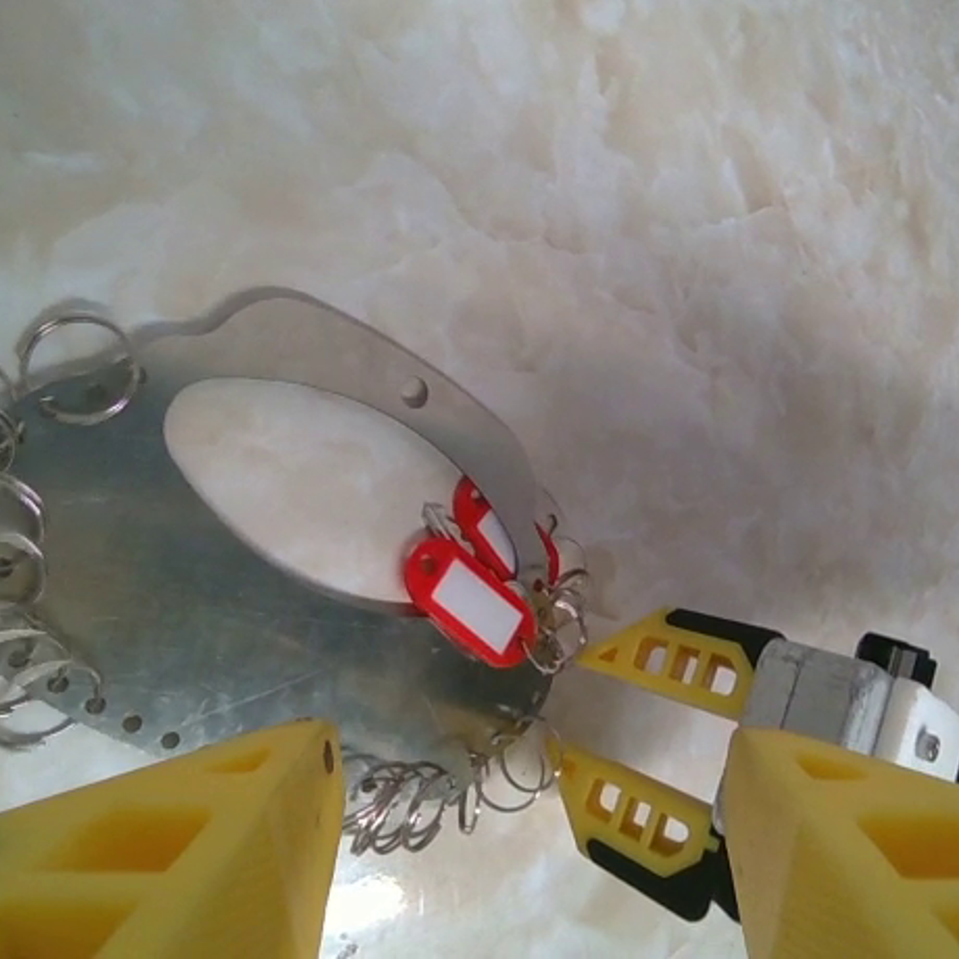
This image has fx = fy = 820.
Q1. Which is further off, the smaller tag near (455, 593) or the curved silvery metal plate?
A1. the smaller tag

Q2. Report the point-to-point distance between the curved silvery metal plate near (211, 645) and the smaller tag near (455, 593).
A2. 0.069 m

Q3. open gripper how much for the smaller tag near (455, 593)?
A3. 0.022 m

